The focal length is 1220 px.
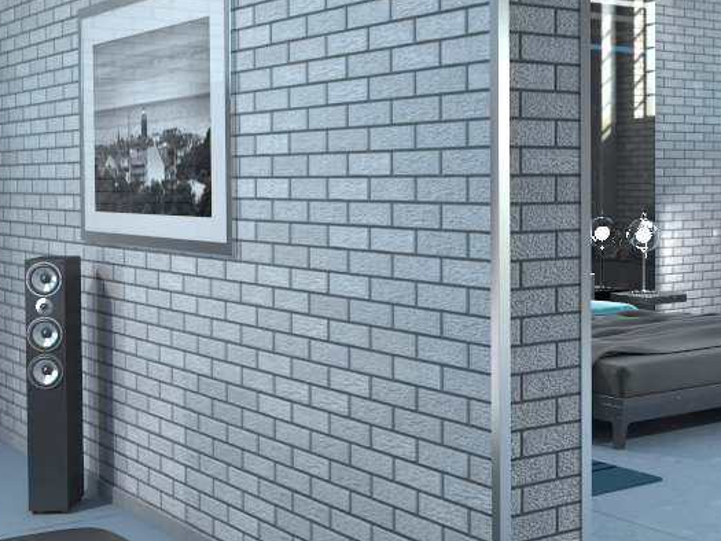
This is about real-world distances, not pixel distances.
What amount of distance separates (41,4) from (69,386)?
1.90m

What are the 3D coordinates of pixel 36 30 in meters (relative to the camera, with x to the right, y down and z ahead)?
(-1.54, -1.15, 5.97)

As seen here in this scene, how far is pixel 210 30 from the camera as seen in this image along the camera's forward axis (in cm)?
432

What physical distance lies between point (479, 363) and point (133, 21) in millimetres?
2486

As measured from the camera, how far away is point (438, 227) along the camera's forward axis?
323 cm

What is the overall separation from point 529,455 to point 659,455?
3031 mm

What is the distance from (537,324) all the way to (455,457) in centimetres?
43

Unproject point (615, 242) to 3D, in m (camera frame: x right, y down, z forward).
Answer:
(1.94, -0.21, 9.13)

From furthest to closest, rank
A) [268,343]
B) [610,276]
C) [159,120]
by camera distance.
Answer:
[610,276] > [159,120] > [268,343]

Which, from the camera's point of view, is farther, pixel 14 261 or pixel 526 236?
pixel 14 261

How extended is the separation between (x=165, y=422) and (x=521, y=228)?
2.24 m

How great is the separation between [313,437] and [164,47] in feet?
5.56

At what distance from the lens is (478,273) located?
10.2 ft

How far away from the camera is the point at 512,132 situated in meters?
3.02

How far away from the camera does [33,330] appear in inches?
202

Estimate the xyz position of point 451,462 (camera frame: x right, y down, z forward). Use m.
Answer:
(0.24, 0.51, 3.24)

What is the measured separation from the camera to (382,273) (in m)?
3.48

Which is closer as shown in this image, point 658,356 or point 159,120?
point 159,120

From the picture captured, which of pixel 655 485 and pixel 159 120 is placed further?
pixel 655 485

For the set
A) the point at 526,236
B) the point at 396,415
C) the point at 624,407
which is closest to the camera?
the point at 526,236

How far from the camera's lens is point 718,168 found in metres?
9.92

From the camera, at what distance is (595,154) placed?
897cm

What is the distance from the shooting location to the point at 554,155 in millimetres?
3094
